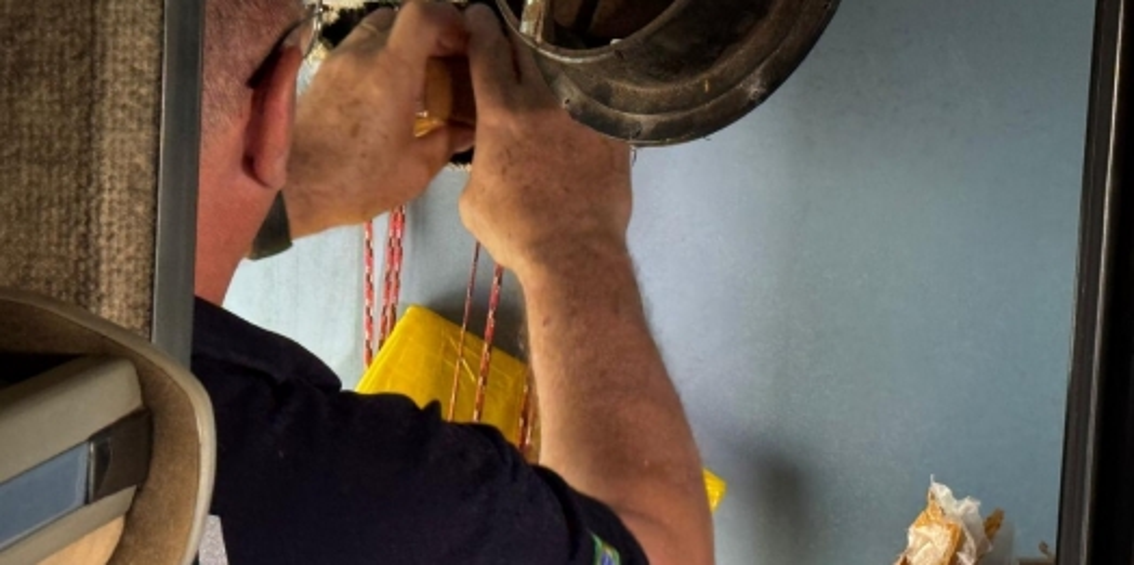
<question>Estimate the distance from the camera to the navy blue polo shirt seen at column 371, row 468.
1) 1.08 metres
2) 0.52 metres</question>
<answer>1) 1.08 metres</answer>
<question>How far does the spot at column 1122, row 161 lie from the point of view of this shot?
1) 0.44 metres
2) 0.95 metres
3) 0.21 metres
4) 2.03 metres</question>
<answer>2) 0.95 metres</answer>
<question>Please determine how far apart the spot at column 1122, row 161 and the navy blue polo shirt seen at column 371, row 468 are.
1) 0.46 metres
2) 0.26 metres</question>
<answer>1) 0.46 metres</answer>
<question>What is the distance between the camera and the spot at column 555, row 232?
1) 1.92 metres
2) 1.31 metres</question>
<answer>2) 1.31 metres</answer>
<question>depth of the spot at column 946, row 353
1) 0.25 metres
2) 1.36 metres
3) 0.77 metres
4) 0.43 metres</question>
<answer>2) 1.36 metres</answer>
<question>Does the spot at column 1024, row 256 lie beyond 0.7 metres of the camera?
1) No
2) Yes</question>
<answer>2) Yes</answer>
